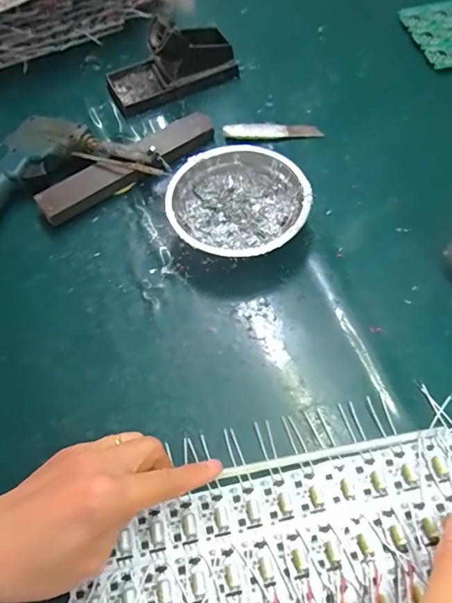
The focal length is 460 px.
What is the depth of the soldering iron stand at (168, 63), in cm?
53.4
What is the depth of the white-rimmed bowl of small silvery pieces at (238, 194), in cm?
42.8
